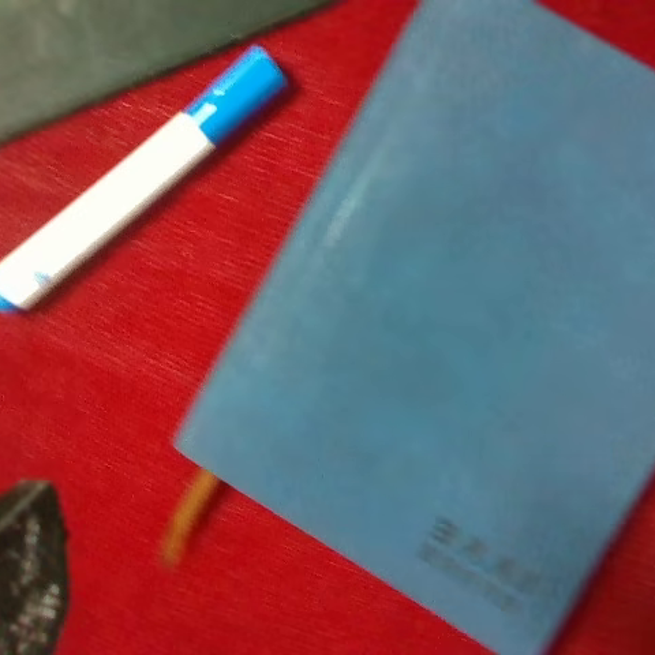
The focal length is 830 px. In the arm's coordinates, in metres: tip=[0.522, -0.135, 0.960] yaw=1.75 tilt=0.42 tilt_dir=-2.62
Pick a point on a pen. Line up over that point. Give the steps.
Pen: at (131, 184)
Spot straight below the gripper: (415, 405)
Error right in the image ≈ -0.108 m
Error up in the image ≈ 0.083 m
Image right, in the arm's axes = (cos(yaw), sin(yaw)) = (cos(1.75), sin(1.75)) = (-0.178, 0.984)
Image up, in the arm's axes = (-sin(yaw), cos(yaw)) = (-0.984, -0.178)
Move = error right × image right + error up × image up = -0.108 × (-0.178, 0.984) + 0.083 × (-0.984, -0.178) = (-0.062, -0.121) m
Target = tip + move = (0.522, -0.135) + (-0.062, -0.121) = (0.460, -0.256) m
Distance to move = √((-0.062)² + (-0.121)²) = 0.136 m
Lined up already (within 0.02 m)? 0.136 ≥ 0.02, so no
